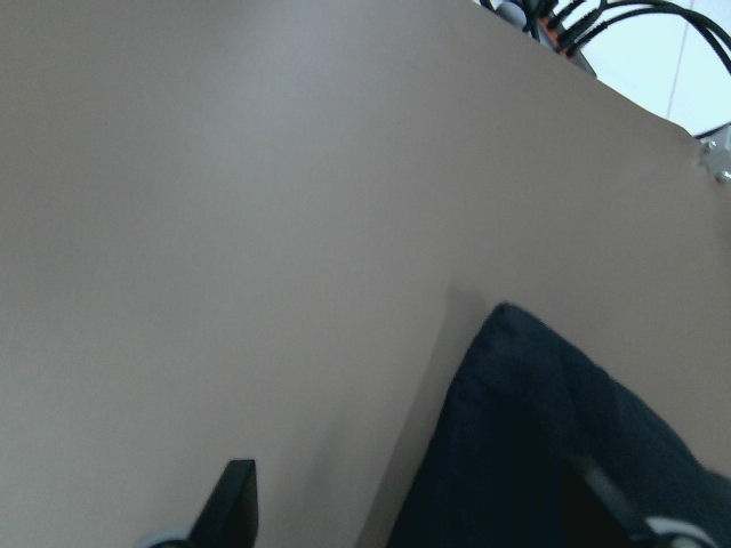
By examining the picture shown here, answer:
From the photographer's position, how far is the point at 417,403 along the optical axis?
22.4 centimetres

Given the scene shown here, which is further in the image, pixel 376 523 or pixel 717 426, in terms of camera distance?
pixel 717 426

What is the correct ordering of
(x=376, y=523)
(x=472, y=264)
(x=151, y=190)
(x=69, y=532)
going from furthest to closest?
(x=472, y=264) > (x=151, y=190) > (x=376, y=523) > (x=69, y=532)

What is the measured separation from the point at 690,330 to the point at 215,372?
23.3cm

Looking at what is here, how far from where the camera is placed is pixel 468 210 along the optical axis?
0.27 m

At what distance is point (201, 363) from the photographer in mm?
211

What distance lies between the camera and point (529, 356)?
0.24 meters

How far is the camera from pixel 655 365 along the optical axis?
25.7 cm

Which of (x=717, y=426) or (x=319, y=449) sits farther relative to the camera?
(x=717, y=426)

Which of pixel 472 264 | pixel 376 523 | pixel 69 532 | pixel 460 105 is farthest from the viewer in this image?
pixel 460 105

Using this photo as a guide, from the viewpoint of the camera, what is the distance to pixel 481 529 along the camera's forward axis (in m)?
0.21

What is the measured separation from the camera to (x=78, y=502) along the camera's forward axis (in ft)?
0.60

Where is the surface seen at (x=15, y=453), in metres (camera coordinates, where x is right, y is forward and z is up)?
(-0.122, 0.184, -0.062)

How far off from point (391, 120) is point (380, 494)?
0.590 ft

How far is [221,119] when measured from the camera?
255 mm

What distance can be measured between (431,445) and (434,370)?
3.2 centimetres

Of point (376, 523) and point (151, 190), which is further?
point (151, 190)

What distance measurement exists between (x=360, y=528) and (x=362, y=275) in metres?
0.10

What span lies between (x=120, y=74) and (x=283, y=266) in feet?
0.41

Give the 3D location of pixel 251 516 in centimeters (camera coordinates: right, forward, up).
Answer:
(-2.7, 12.5, -5.7)

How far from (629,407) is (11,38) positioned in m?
0.33

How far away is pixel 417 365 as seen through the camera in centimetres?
23.1

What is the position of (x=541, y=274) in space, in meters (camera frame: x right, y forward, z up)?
(0.087, 0.262, 0.001)
